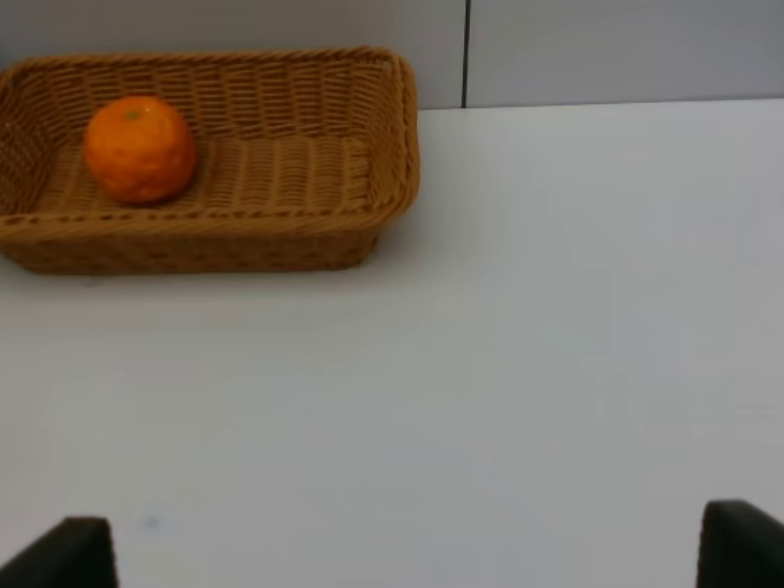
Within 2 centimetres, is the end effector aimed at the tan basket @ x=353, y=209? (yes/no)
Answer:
no
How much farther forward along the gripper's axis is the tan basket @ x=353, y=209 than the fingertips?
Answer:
The tan basket @ x=353, y=209 is 381 millimetres ahead.
